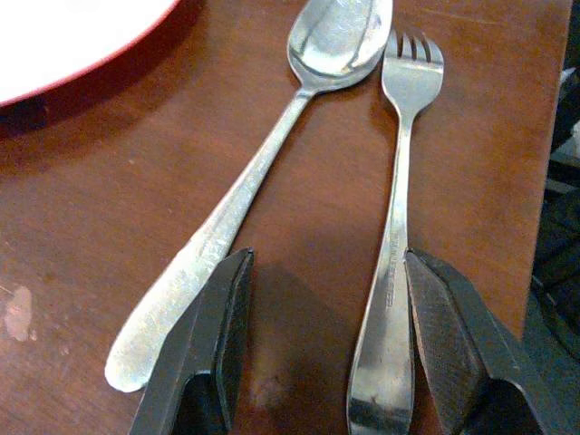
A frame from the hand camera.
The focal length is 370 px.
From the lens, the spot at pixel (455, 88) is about 14.4 cm away.
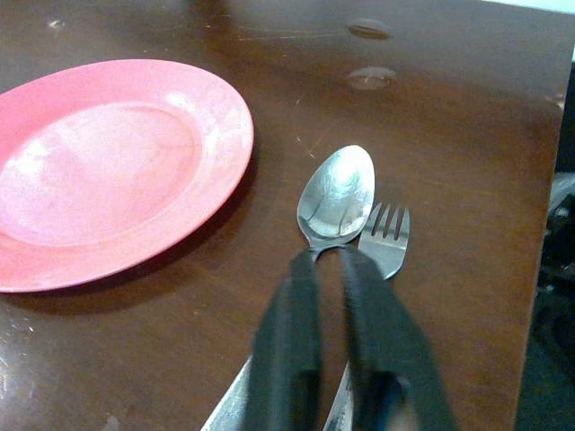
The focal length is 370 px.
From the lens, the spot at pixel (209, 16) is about 36.6 cm away.
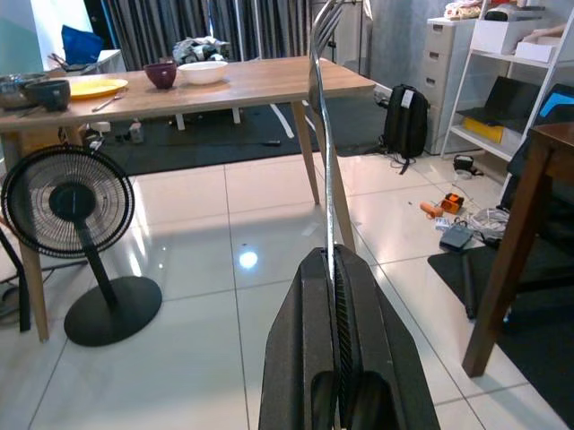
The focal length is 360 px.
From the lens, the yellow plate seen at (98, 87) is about 101.7 cm away.
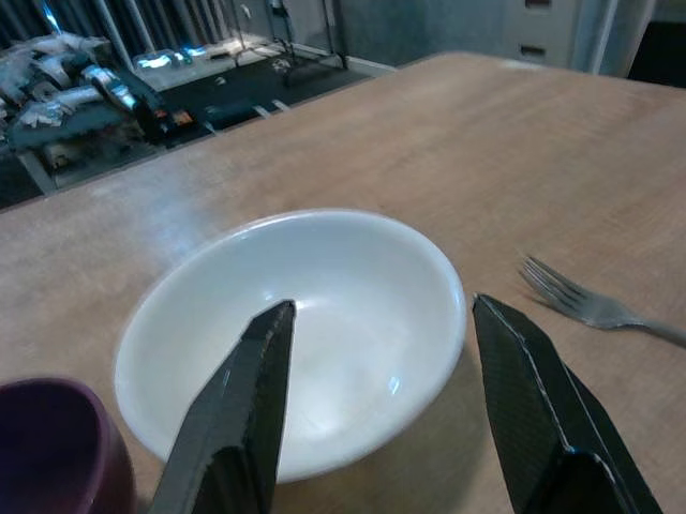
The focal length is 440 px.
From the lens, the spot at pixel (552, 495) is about 7.2 cm away.
